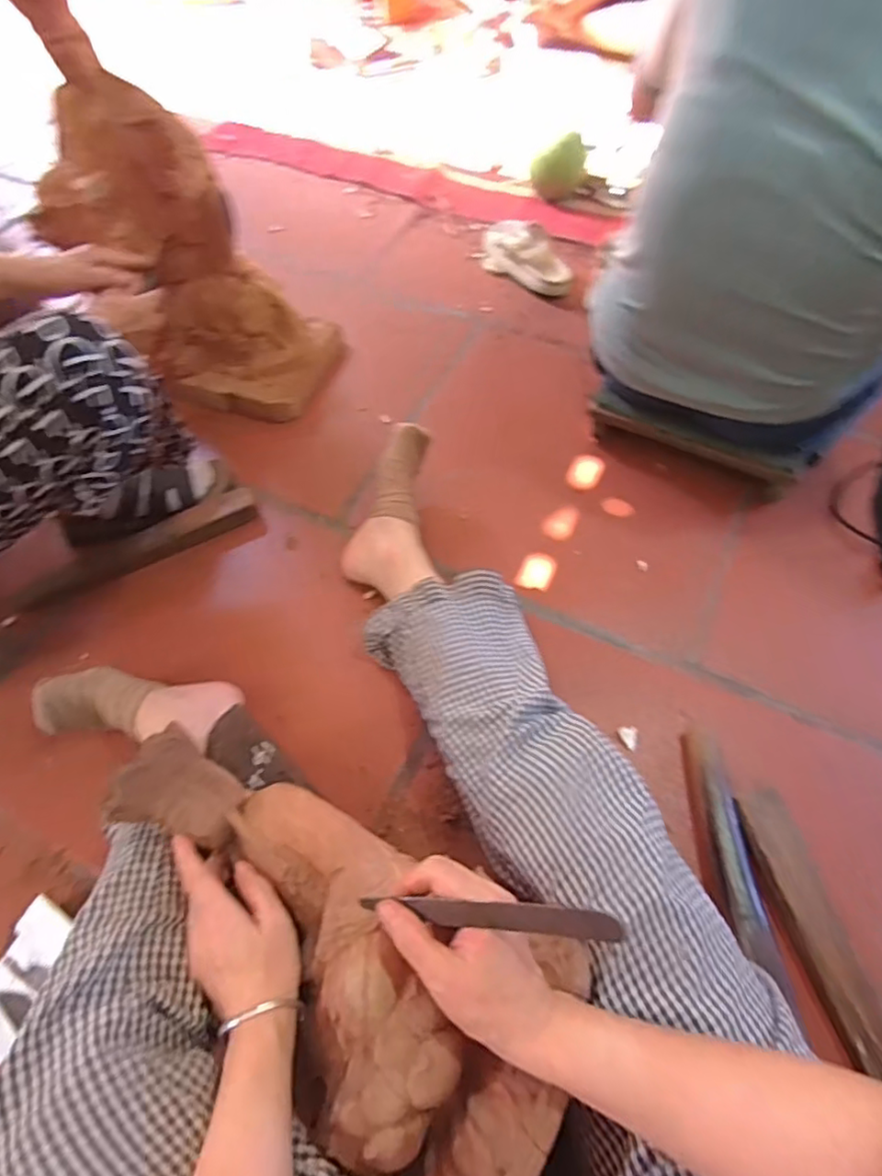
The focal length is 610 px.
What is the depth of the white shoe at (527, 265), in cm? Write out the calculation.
Edge pixels: (482, 234), (574, 278)
Actual size across the line of sight ≈ 19.6 cm
Size in the image = √((574 − 482)² + (278 − 234)²) = 102 px
Distance = focal length × actual size / size in the image = 610 × 19.6 / 102 = 117.2 cm
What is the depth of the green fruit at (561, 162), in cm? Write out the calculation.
Edge pixels: (564, 135), (563, 200)
Actual size across the line of sight ≈ 13.8 cm
Size in the image = √((564 − 563)² + (200 − 135)²) = 65 px
Distance = focal length × actual size / size in the image = 610 × 13.8 / 65 = 129.5 cm
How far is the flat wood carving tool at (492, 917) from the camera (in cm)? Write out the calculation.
Edge pixels: (409, 910), (622, 927)
Actual size across the line of sight ≈ 13.0 cm
Size in the image = √((622 − 409)² + (927 − 910)²) = 214 px
Distance = focal length × actual size / size in the image = 610 × 13.0 / 214 = 37.1 cm
